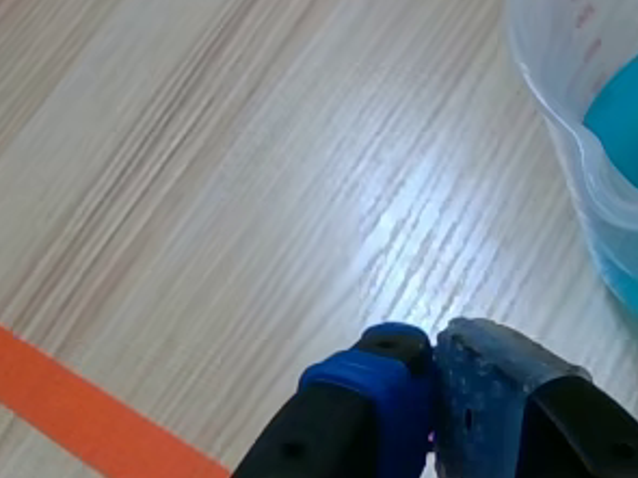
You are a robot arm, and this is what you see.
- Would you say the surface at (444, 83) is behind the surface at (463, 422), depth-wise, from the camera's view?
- yep
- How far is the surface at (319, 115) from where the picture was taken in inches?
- 11.1 inches
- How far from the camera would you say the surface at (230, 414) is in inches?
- 9.3 inches
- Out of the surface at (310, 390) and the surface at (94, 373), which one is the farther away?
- the surface at (94, 373)
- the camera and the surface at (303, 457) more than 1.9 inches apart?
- yep
